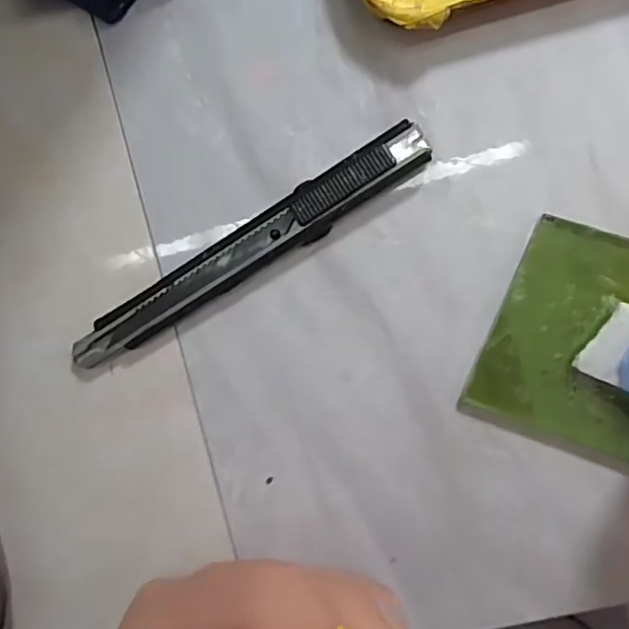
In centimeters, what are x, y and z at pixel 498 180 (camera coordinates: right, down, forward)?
(5.9, -4.4, 18.8)

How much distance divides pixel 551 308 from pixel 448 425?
0.05 metres

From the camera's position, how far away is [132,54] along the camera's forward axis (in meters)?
0.19

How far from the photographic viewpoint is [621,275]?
0.18 metres

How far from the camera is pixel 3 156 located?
20.2 cm

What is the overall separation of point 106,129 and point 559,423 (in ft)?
0.59

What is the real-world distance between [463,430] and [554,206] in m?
0.08

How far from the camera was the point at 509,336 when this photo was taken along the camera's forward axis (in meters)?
0.19

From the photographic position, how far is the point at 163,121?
0.20 meters

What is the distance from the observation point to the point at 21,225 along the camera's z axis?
0.20 metres

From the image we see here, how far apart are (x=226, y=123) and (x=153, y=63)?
0.03 m

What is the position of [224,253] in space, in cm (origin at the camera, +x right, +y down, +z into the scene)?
(-3.0, -2.1, 19.0)

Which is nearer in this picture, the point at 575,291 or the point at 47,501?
the point at 575,291

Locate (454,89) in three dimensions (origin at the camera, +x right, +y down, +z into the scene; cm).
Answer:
(4.6, -7.4, 18.8)

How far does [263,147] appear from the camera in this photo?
19.2cm

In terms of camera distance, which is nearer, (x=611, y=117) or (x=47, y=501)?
(x=611, y=117)

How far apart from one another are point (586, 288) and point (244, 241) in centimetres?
10.8

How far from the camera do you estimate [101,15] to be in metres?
0.19

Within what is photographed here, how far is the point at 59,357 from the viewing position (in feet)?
0.65

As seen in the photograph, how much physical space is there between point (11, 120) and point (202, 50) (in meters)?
0.07
